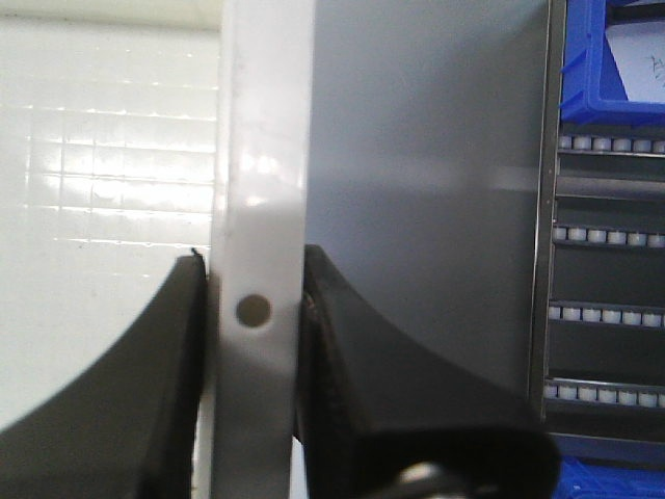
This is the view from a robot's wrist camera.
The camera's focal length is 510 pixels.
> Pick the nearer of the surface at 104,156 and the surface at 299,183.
The surface at 299,183.
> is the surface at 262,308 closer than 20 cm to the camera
Yes.
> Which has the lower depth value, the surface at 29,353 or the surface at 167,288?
The surface at 167,288.
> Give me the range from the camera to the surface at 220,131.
9.5 cm.
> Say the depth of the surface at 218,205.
9.5 cm.
